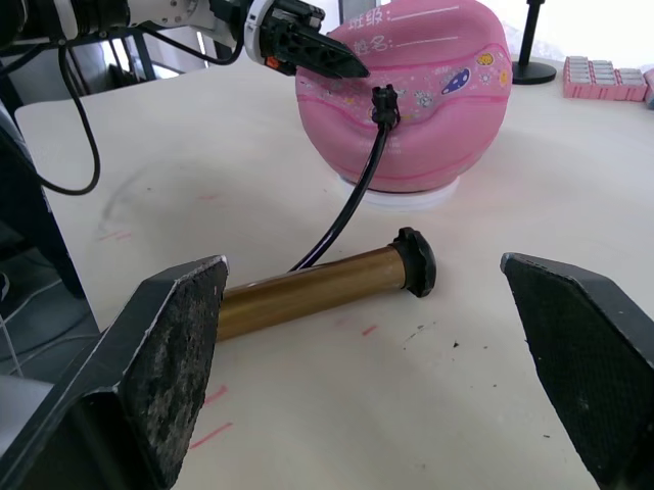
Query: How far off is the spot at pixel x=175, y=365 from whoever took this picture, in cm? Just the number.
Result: 7.0
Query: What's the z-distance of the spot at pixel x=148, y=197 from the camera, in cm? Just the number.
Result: 38.9
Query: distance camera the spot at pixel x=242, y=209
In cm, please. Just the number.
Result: 35.6
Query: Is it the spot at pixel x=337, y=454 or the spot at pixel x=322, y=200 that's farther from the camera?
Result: spot at pixel x=322, y=200
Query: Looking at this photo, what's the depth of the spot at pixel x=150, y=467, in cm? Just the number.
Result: 6.2
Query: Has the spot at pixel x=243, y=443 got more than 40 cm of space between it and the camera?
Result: No.
